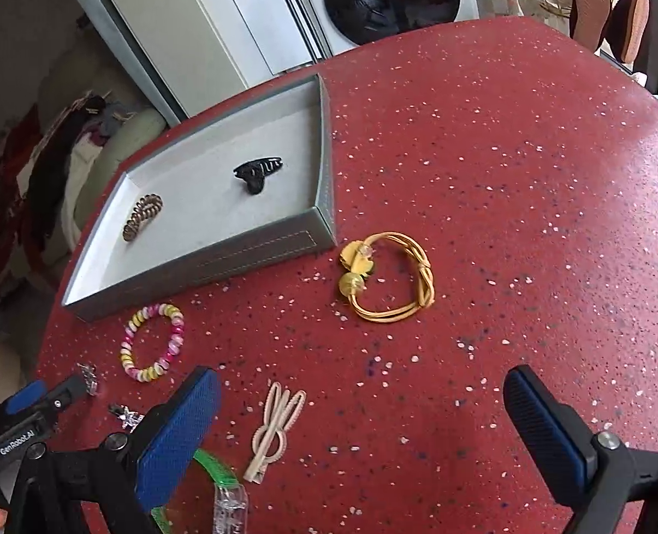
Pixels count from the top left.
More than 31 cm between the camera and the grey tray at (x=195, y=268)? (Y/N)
N

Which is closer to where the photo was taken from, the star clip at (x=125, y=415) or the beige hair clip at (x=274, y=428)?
The beige hair clip is closer to the camera.

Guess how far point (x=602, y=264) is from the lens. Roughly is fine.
Estimated at 14 cm.

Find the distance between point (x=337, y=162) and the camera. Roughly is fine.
26 cm or so.

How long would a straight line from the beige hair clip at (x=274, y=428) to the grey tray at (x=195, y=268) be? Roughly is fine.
About 12 cm apart.

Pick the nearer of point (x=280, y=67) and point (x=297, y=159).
That would be point (x=297, y=159).

